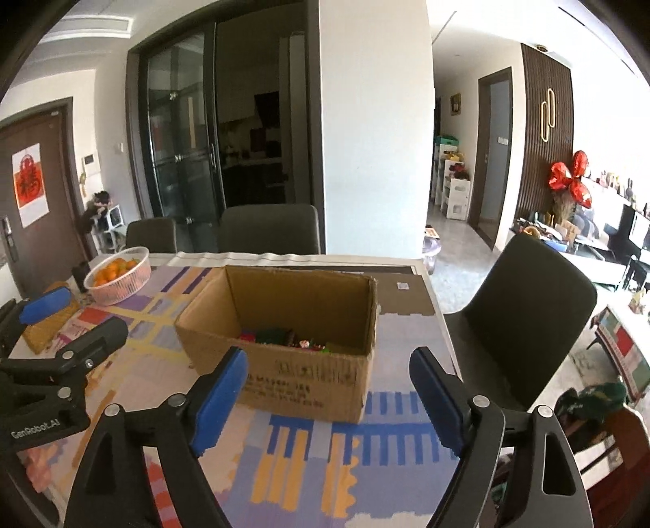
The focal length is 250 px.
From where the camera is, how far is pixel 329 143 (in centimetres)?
118.6

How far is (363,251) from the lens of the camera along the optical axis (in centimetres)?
150.3

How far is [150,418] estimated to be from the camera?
60 mm

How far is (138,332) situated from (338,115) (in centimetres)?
126.8

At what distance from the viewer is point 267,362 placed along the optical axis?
24.0 cm

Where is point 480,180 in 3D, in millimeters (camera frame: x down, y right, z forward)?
(-1341, 2043, 2742)

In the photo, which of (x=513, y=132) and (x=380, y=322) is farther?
(x=513, y=132)

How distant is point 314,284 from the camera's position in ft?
1.15

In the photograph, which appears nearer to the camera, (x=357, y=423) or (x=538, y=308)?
(x=357, y=423)

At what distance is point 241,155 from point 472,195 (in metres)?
3.41

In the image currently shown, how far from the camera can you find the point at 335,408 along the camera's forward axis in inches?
10.71

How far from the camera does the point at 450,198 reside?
3062 millimetres

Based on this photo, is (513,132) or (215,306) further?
(513,132)

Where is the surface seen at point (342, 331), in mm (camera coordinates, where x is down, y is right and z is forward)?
(82, 22, 390)

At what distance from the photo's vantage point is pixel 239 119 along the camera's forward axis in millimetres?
2982

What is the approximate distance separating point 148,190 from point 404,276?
6.699 feet

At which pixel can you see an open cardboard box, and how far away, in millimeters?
(301, 377), 243 millimeters

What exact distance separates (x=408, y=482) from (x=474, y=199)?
355.6cm
